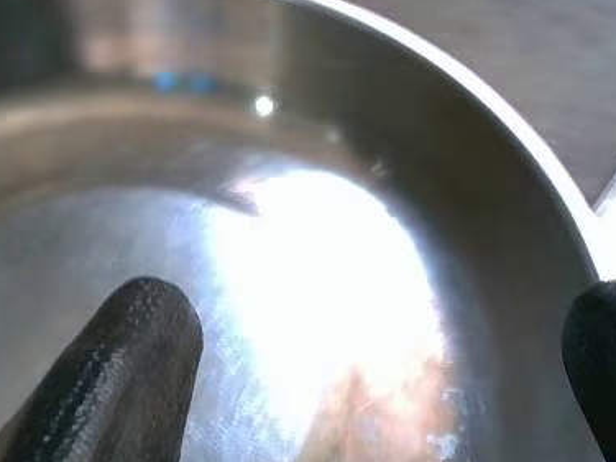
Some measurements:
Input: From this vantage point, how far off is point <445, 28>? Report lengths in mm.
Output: It's about 221 mm away.
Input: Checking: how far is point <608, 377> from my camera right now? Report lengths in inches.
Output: It's 3.4 in away.
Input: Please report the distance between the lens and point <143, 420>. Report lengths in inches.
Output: 3.0 in, roughly.
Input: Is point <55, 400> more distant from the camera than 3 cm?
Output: Yep.
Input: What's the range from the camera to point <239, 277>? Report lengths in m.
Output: I'd say 0.153 m.
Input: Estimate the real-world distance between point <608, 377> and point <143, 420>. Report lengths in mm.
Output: Close to 60 mm.
